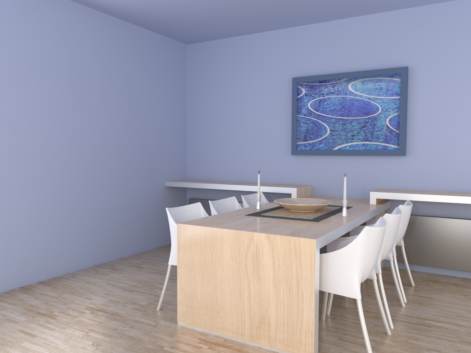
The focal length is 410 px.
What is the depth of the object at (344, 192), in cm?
320.1
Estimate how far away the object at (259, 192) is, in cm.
358.8
